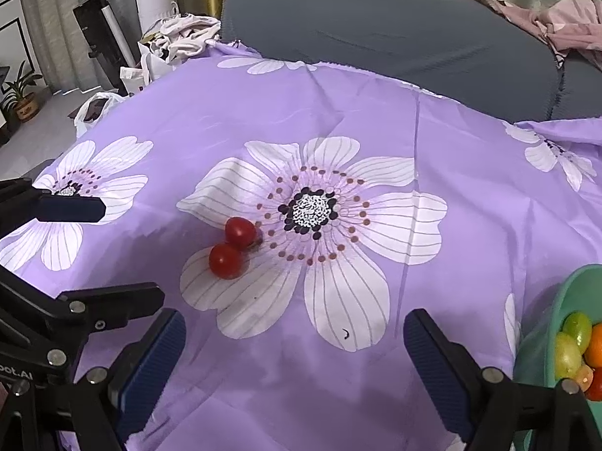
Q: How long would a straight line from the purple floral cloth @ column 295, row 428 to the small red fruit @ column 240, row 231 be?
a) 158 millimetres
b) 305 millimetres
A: a
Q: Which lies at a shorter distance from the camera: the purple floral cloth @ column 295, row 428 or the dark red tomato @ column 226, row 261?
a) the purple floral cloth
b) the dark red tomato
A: a
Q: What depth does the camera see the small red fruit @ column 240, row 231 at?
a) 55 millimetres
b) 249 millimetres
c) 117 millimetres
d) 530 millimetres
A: b
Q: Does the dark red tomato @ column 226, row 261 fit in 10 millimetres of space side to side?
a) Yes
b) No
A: b
